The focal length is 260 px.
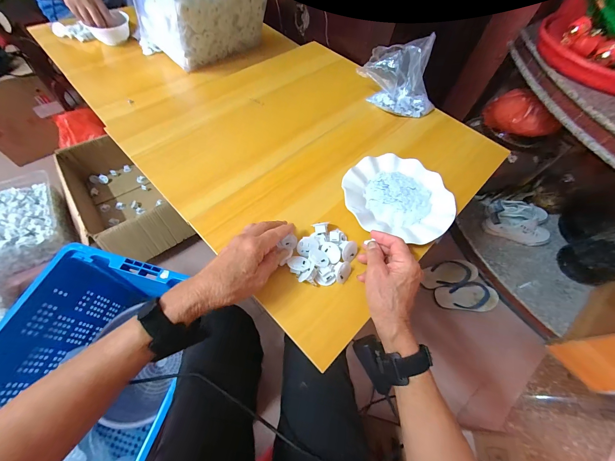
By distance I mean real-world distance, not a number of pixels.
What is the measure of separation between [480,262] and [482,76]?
0.707 meters

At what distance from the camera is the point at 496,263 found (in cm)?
99.8

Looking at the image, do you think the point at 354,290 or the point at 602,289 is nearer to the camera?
the point at 354,290

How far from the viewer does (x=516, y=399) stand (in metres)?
0.806

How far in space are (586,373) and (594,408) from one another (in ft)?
0.350

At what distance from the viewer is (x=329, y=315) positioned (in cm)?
36.2

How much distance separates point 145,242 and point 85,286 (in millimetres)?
216

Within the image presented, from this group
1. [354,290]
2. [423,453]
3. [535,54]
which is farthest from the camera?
[535,54]

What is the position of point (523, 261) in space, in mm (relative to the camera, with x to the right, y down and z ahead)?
(839, 119, 1011)

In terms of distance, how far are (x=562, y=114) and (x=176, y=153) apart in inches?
37.08

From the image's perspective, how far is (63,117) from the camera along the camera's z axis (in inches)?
40.28

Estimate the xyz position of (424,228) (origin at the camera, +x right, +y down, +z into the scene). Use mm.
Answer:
(191, -4, 425)

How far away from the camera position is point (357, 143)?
21.25 inches

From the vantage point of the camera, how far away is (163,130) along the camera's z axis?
532 millimetres

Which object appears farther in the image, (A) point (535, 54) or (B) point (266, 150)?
(A) point (535, 54)

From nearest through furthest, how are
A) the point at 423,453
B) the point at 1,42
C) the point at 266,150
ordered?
the point at 423,453 → the point at 266,150 → the point at 1,42

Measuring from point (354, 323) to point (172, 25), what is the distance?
733mm

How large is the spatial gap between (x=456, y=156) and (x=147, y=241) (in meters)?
0.930

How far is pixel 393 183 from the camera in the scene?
1.548 ft

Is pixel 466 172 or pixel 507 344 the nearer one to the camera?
pixel 466 172

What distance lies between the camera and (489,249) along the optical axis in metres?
1.026

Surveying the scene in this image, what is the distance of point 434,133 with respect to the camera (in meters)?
0.571

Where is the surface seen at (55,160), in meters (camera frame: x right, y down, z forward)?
(-0.902, -0.251, 0.932)
